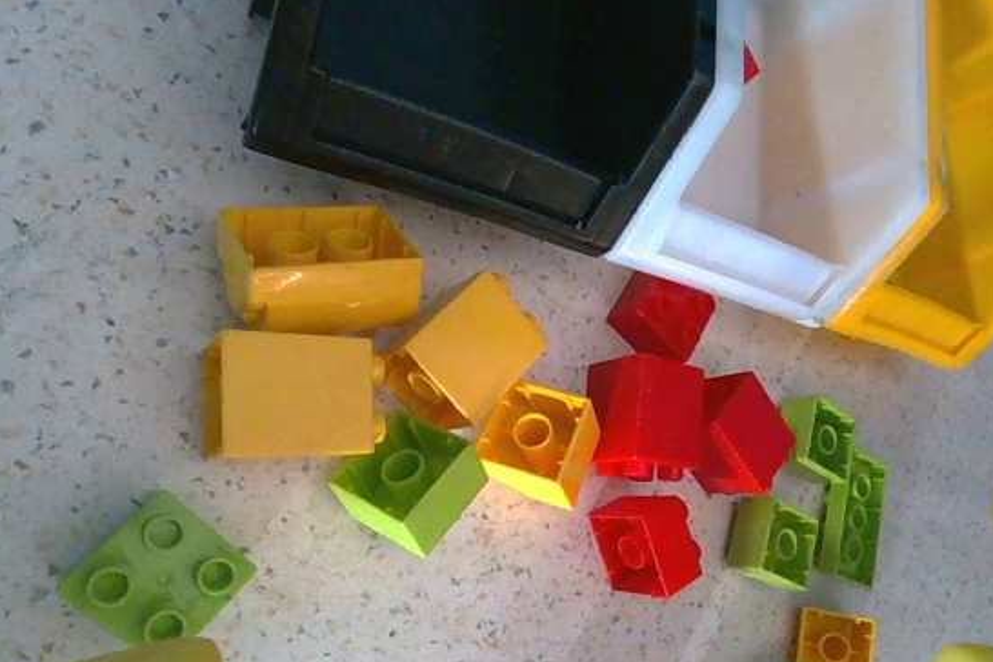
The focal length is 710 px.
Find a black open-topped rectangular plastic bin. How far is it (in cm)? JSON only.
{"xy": [530, 108], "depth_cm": 26.5}
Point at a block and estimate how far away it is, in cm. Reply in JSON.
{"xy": [160, 577], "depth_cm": 17.0}
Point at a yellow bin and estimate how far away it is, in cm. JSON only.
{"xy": [986, 262], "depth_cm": 36.7}
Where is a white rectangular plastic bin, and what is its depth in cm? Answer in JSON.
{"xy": [795, 191], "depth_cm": 32.4}
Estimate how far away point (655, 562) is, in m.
0.257
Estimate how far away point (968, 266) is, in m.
0.375
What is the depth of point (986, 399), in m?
0.458
